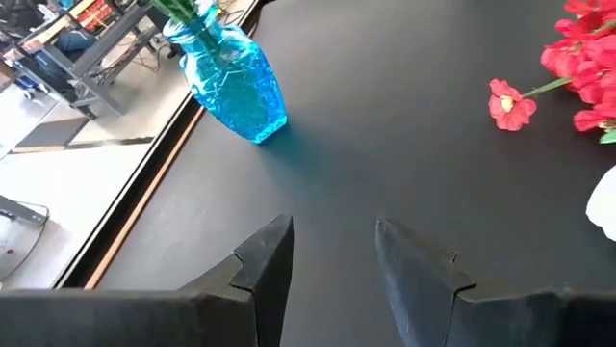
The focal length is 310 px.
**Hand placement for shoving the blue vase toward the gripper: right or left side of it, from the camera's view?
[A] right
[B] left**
B

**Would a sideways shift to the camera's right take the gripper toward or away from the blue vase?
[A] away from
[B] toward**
A

